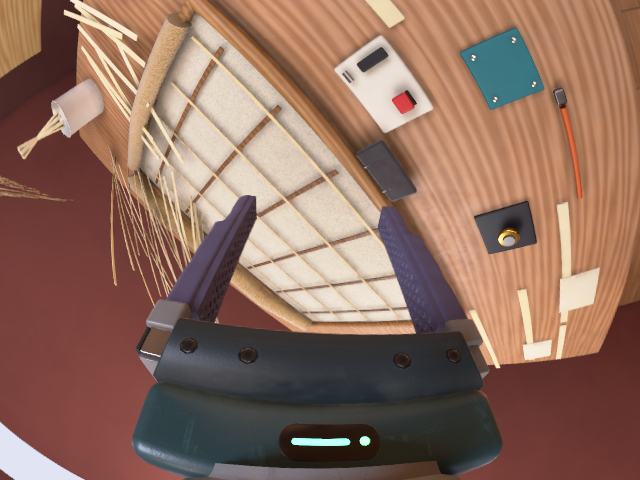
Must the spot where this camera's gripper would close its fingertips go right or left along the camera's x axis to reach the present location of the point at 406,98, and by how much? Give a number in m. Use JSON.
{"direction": "right", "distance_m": 0.128}

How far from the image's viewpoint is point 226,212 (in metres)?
0.771

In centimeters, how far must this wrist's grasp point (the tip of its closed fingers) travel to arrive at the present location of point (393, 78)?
29.5

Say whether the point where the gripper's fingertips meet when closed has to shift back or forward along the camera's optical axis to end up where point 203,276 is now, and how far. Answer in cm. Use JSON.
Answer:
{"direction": "back", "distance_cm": 7.7}

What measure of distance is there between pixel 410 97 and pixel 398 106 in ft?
0.080

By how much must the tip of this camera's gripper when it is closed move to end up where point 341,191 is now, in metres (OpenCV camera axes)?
(0.046, -0.082, 0.364)

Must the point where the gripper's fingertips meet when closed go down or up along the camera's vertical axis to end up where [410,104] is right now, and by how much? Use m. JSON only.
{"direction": "up", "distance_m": 0.182}

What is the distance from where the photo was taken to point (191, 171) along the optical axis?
2.237 ft

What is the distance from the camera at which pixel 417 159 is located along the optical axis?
424 millimetres

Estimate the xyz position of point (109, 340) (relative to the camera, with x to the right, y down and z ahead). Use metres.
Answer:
(-1.393, 0.665, 1.225)

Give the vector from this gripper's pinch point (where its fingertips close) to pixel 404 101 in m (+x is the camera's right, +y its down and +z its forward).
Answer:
(0.126, -0.186, 0.164)

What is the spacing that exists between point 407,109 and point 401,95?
24 millimetres

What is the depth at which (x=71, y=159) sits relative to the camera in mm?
1206

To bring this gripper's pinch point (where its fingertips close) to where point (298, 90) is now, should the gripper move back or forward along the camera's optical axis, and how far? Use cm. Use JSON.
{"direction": "forward", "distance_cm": 21.5}

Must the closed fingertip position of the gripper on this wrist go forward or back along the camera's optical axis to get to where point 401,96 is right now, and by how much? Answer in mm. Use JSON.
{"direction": "forward", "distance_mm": 160}

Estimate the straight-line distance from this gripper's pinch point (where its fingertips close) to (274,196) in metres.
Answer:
0.480

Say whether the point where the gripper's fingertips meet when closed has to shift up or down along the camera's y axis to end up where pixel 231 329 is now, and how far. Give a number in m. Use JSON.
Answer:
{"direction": "down", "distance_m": 0.041}

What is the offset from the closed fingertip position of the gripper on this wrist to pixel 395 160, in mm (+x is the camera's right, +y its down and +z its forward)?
(129, -117, 246)

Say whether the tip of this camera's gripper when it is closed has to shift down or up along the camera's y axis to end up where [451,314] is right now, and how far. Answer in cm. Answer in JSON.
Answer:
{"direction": "down", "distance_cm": 4.6}

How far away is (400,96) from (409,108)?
2.3 centimetres
